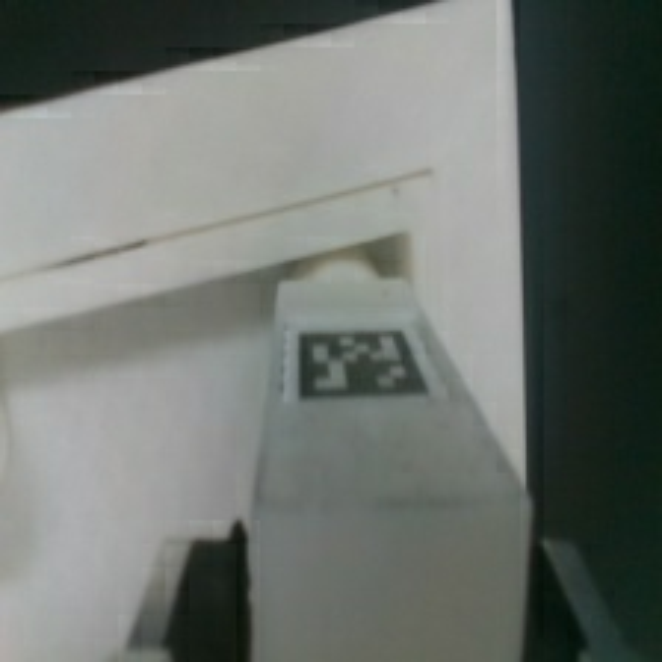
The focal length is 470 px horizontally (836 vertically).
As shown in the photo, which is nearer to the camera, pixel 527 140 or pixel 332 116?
pixel 332 116

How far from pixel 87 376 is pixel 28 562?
0.134ft

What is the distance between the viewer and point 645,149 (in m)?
0.14

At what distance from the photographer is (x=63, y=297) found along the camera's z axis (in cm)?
11.0

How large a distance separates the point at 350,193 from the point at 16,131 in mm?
75

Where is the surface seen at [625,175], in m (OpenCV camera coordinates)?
(0.088, -0.026, 0.142)

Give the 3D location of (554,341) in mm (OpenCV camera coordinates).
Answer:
(69, 3, 148)

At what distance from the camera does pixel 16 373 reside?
0.450 ft

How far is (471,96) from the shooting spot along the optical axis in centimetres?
10.9

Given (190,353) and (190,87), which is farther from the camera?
(190,353)

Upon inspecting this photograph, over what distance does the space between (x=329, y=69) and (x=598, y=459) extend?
116 millimetres

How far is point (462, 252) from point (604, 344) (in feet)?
0.22

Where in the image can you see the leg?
[370,444]

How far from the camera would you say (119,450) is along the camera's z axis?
0.469 ft

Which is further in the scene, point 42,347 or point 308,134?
point 42,347

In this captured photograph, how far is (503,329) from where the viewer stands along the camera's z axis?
11.7 centimetres

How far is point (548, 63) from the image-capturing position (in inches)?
5.34

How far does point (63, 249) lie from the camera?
109 mm
